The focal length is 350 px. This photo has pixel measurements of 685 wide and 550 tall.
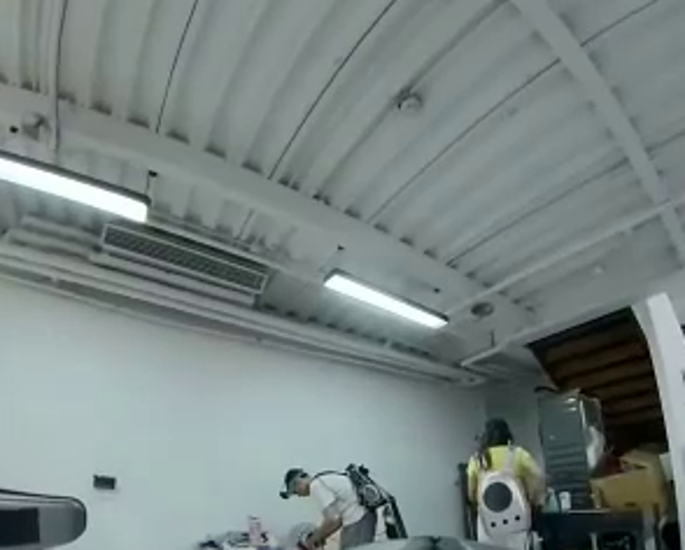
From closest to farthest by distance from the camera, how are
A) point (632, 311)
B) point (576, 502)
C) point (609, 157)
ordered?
point (609, 157) → point (576, 502) → point (632, 311)

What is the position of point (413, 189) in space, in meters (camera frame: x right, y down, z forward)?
(0.448, -0.570, 2.335)

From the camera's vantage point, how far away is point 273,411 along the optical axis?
131.07 inches

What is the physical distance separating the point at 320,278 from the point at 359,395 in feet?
5.262

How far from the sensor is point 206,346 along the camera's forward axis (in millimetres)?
3353

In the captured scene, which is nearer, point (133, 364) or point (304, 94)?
point (304, 94)

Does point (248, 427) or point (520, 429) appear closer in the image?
point (248, 427)

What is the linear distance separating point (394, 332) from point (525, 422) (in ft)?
8.166

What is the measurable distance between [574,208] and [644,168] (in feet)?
2.068

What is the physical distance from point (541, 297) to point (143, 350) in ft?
12.586

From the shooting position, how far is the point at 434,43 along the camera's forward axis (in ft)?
5.095

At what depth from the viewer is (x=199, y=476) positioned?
272.2cm

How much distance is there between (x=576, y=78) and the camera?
1349 millimetres

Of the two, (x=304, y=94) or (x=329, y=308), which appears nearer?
(x=304, y=94)

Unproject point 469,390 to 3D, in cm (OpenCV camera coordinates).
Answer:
(184.5, 167.1, 474.4)

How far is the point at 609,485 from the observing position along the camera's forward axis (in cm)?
197.4

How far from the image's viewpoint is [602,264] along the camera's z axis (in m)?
2.628

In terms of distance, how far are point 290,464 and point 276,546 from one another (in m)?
0.872

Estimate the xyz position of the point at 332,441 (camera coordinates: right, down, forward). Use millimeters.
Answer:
(-168, 1708, 3435)

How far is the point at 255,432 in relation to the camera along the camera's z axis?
313.7 centimetres

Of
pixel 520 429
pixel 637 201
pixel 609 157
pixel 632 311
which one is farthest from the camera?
pixel 520 429

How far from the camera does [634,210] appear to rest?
6.783ft

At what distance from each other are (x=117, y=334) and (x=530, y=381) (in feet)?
17.006
